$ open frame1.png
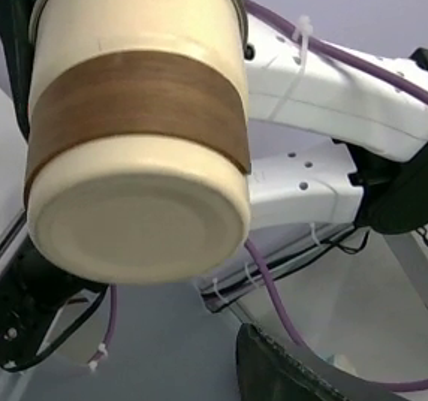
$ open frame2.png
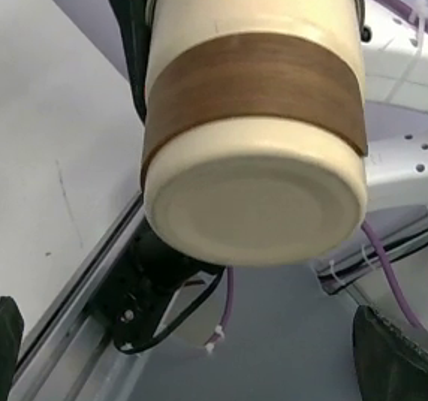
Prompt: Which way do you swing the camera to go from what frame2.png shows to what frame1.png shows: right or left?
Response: right

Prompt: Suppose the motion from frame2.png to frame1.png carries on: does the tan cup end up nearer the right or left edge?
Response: left

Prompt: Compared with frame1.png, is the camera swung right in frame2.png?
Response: no

